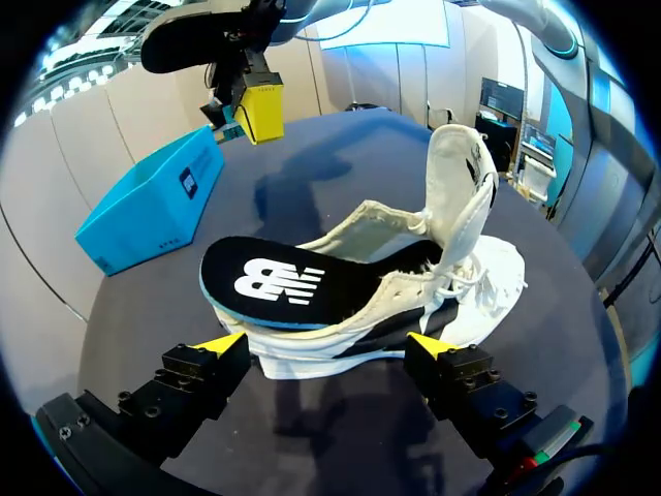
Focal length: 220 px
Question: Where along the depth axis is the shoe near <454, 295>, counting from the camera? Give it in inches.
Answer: 5 in

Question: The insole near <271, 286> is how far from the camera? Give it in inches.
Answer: 5 in

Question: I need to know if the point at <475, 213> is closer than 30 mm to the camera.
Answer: No

